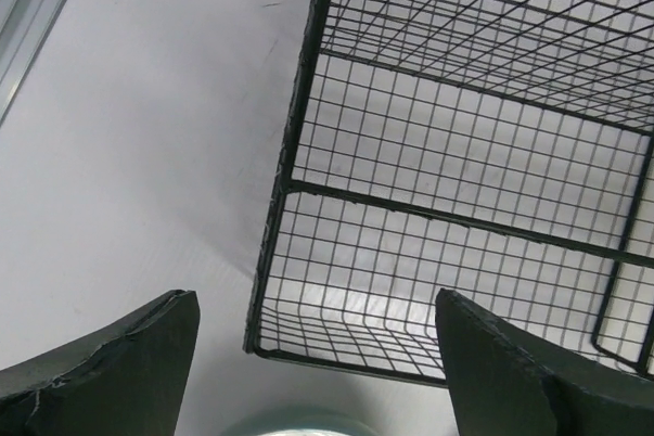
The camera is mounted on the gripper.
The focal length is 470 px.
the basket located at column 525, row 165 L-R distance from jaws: Right by 14.3 cm.
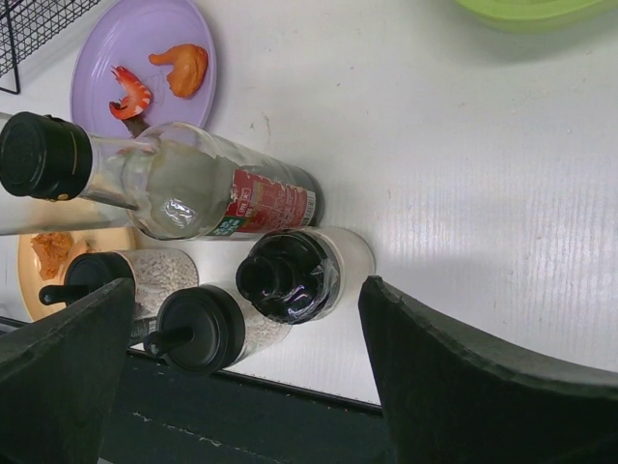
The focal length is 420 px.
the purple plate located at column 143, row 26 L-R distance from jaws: Left by 11.4 cm.
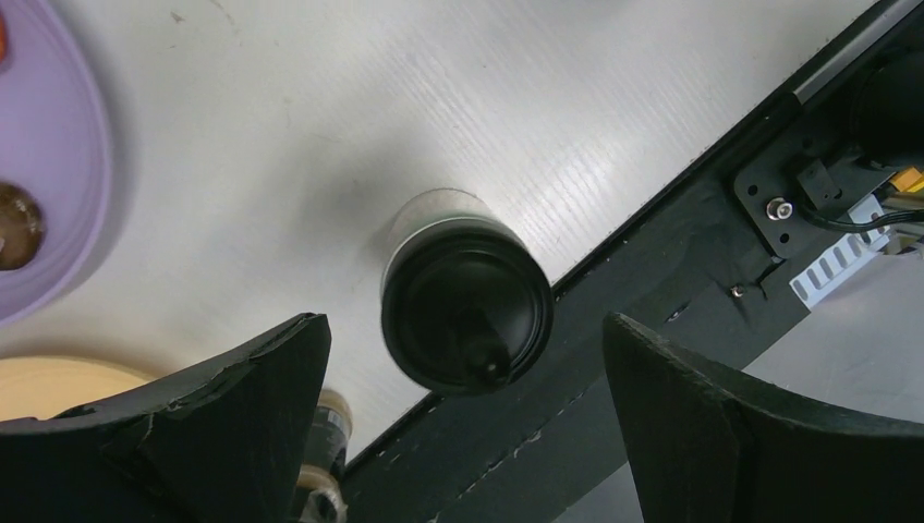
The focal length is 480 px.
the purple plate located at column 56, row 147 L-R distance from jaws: Left by 19.9 cm.
